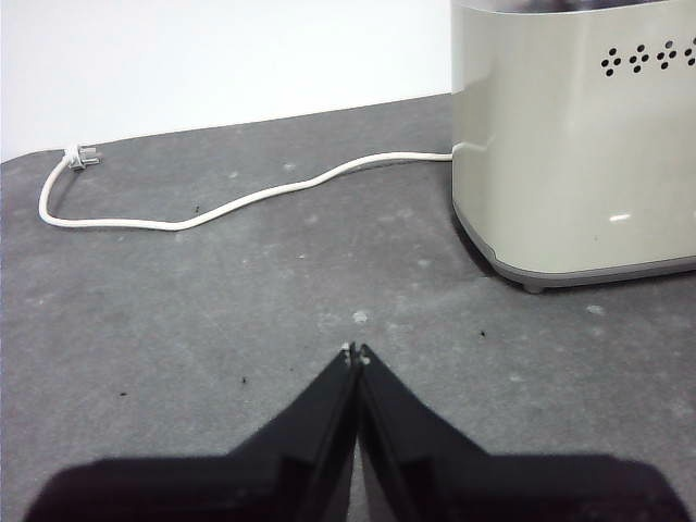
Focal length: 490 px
Operator: Quick one: depth of the spot at pixel (184, 363)? (Unit: m)
Robot: around 0.307 metres
Operator: Is the spot at pixel (413, 352) farther from the camera than the spot at pixel (506, 25), or is it the other way around?
Robot: the spot at pixel (413, 352)
Operator: Next: depth of the spot at pixel (48, 343) minus depth of the toaster @ (575, 141). (Unit: m)
Robot: around 0.086 metres
Operator: Please determine how far apart the toaster @ (575, 141) and the spot at pixel (506, 25) are. (Unit: m)
Robot: around 0.068 metres
Operator: How far is the spot at pixel (610, 247) from me, looking through this camera? (Unit: m)
Robot: around 0.290 metres
Operator: how far away is the spot at pixel (519, 399) from the camera in this shot
(Unit: m)
Robot: around 0.255 metres
Operator: I'm checking: the spot at pixel (262, 188) further than 0.8 metres from the camera?
Robot: no
